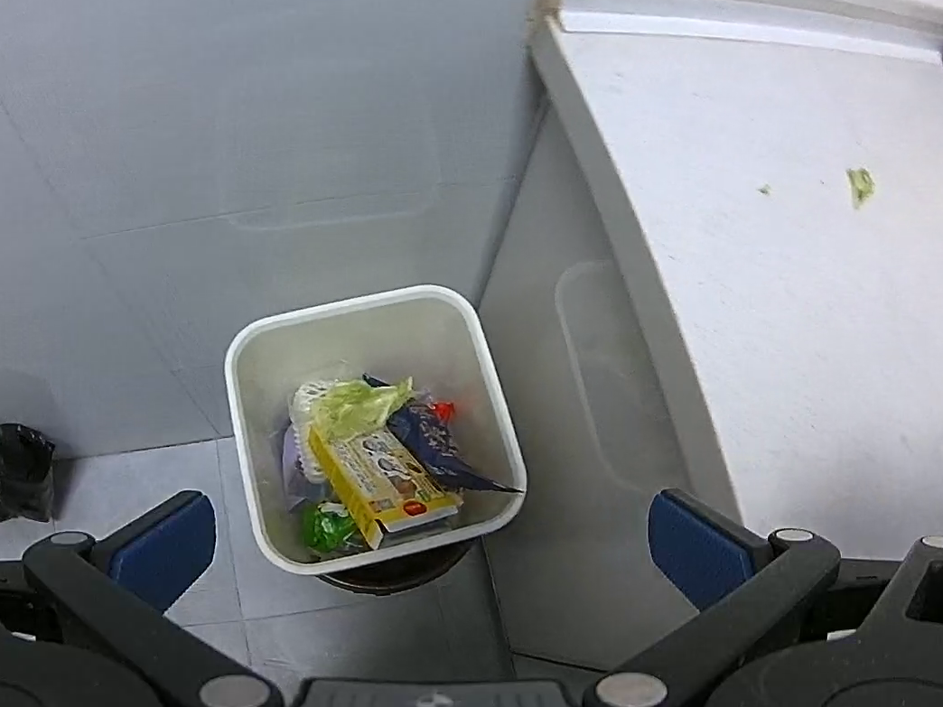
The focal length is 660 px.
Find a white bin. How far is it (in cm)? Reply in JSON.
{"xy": [248, 432], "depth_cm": 48.0}
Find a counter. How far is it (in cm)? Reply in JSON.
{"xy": [843, 358], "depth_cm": 26.8}
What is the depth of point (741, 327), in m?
0.27
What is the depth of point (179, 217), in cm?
42.0
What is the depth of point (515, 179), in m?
0.49
